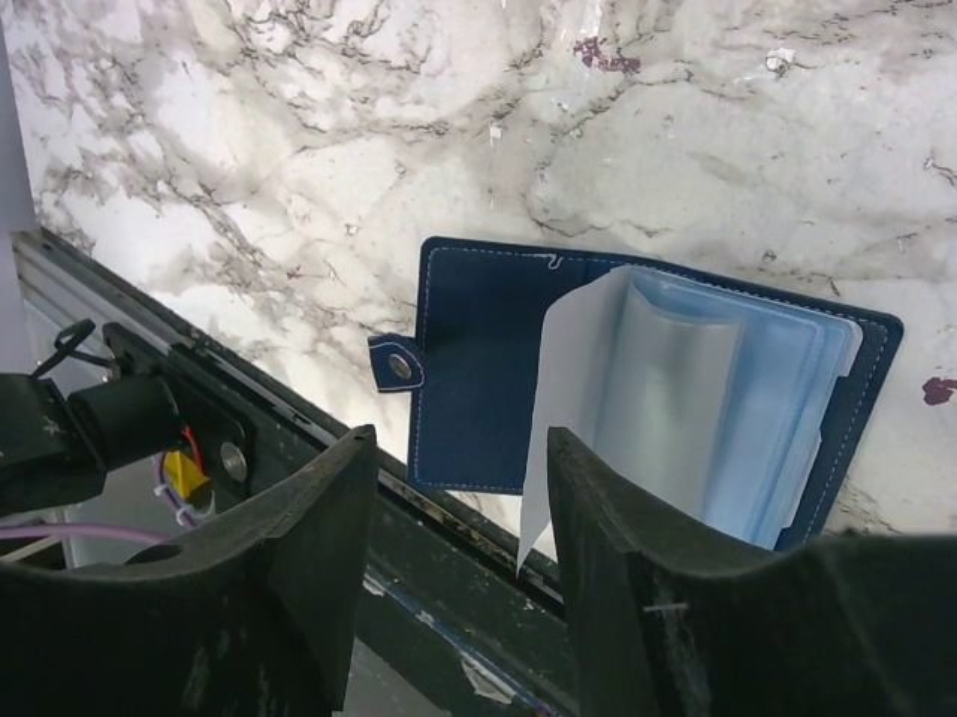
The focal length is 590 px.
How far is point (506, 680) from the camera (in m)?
0.315
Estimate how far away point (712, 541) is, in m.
0.075
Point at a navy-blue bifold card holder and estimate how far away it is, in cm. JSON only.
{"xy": [725, 392], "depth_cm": 17.8}
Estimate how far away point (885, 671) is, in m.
0.029
